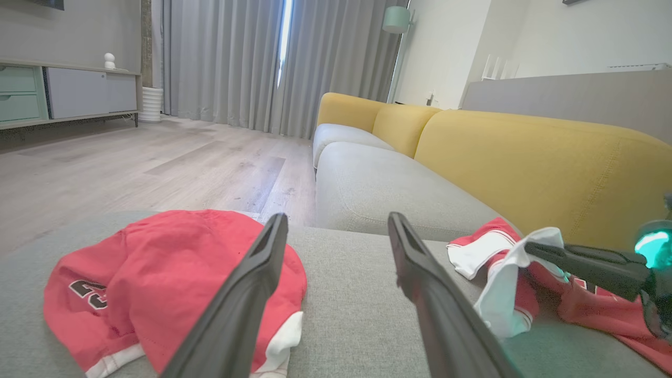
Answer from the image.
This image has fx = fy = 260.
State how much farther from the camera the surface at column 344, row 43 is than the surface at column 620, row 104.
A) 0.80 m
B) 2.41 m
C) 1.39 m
B) 2.41 m
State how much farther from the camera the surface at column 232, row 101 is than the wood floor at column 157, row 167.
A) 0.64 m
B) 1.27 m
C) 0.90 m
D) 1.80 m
D) 1.80 m
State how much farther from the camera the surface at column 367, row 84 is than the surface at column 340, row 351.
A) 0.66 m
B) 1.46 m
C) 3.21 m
C) 3.21 m
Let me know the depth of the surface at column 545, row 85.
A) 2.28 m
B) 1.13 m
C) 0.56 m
B) 1.13 m
